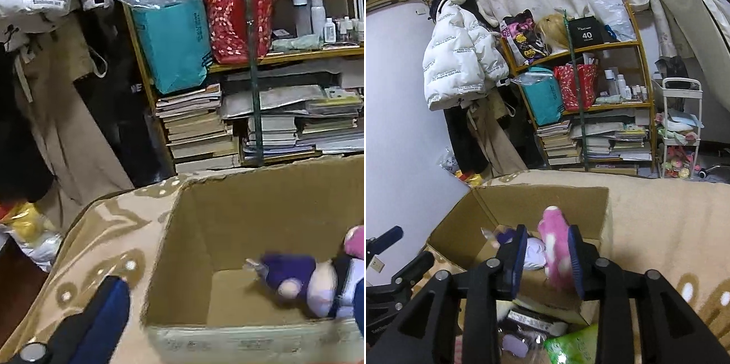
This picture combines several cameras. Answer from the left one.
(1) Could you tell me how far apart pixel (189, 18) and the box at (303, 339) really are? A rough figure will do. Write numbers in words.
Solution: Eight hundred forty-nine millimetres.
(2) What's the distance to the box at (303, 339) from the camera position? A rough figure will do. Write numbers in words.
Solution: One hundred forty-four millimetres.
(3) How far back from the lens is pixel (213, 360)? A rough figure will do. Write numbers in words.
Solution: One hundred sixty-eight millimetres.
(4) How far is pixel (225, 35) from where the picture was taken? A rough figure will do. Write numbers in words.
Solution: Eight hundred eighty-six millimetres.
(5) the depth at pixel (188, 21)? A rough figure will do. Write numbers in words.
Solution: Eight hundred thirty-five millimetres.
